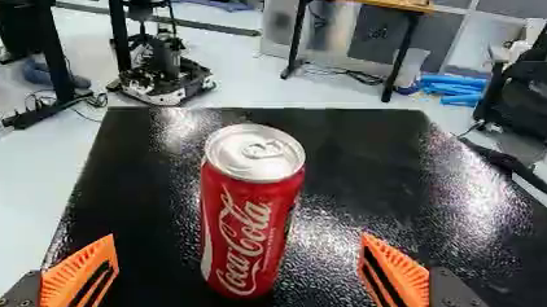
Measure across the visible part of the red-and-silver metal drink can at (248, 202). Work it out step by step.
Actual size ≈ 11.8 cm
Opposite edges: (236, 298), (258, 125)
Size in the image = √((258 - 236)² + (298 - 125)²) = 174 px
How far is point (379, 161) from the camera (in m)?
0.361
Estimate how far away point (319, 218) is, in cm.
28.1
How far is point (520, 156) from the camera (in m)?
1.634
